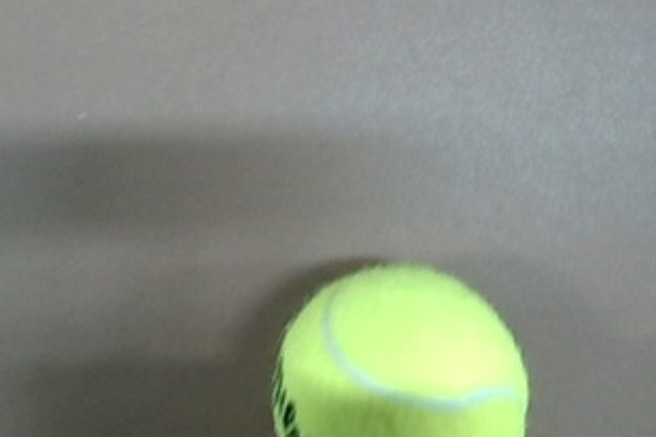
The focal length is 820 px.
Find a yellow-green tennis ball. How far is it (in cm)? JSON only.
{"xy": [400, 391], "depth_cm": 19.6}
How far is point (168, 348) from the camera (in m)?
0.250
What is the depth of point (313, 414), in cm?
20.1
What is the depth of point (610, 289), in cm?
24.9
